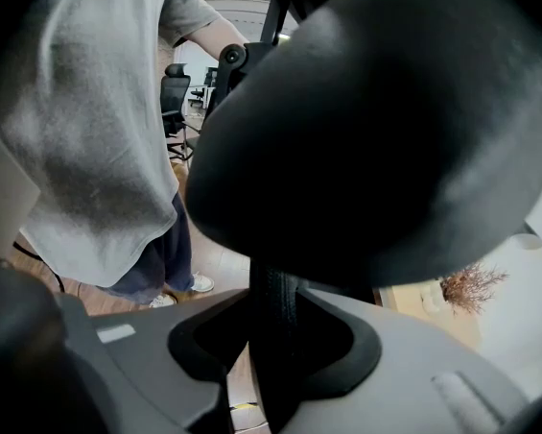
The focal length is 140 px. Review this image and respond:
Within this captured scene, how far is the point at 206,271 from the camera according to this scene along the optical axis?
910 millimetres

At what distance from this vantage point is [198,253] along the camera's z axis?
3.196ft

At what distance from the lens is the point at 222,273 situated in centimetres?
93.1

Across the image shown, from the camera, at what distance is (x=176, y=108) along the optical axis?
124.7 cm
